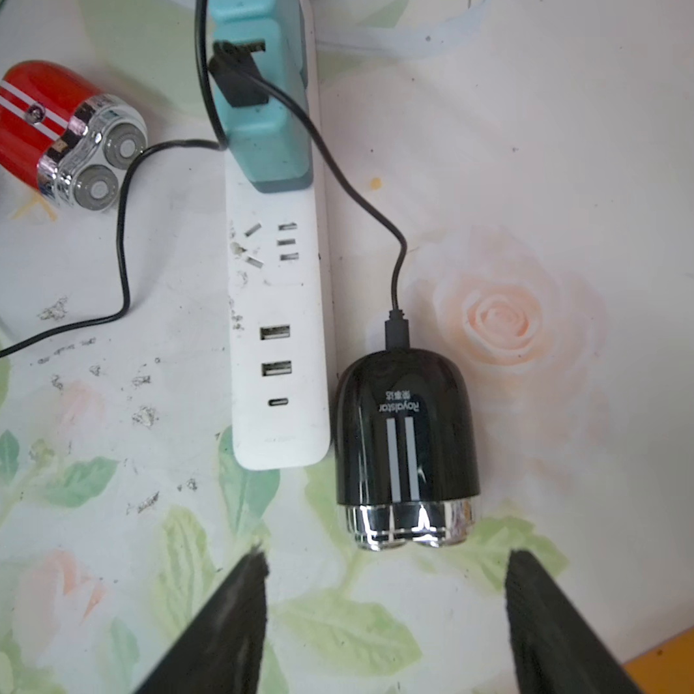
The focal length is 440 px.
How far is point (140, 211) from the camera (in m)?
0.225
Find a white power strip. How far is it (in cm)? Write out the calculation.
Position in the image: (277, 225)
Endpoints: (230, 309), (331, 306)
Size in pixels = sqrt((331 - 230)**2 + (309 - 306)**2) = 101 px
Actual size ~ 4.3 cm
Depth = focal length * actual size / size in pixels = 440 * 4.3 / 101 = 18.7 cm
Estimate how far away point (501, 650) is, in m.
0.181
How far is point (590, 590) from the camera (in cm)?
18.2
